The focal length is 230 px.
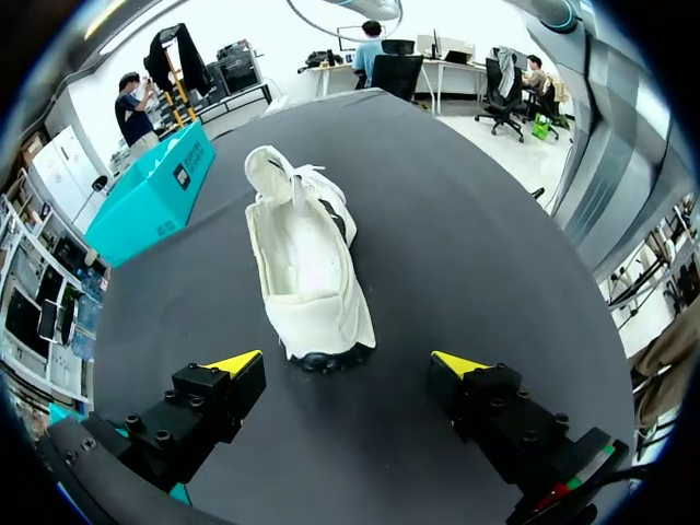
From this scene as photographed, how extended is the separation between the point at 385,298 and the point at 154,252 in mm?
471

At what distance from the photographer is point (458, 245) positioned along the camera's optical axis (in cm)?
27.6

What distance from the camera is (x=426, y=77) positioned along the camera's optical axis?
2.08m

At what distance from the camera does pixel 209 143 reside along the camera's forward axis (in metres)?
0.54

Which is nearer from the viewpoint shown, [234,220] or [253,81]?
[234,220]

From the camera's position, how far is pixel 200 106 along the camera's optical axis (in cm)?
167.4

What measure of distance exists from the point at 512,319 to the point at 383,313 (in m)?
0.15

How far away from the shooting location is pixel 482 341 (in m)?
0.20

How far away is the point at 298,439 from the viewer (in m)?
0.18

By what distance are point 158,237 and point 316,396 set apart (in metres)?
0.46

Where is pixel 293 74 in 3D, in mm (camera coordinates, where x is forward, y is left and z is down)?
(2037, 668, -2370)

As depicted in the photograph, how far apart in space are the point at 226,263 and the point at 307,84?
299.7cm

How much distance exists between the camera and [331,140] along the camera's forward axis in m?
0.48

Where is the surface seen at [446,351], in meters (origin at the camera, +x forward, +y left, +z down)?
(0.207, -0.099, 0.084)

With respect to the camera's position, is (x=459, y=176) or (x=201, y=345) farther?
(x=459, y=176)

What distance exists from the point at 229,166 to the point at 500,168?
63.3 centimetres

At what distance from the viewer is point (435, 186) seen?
0.34 m

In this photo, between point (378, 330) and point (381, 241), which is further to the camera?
point (381, 241)

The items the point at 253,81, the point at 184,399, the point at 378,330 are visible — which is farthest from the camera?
the point at 253,81

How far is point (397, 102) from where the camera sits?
619 millimetres

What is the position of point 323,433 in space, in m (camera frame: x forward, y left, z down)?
(0.179, 0.024, 0.158)

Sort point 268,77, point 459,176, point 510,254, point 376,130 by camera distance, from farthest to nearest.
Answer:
1. point 268,77
2. point 376,130
3. point 459,176
4. point 510,254

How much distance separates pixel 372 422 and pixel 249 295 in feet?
0.68
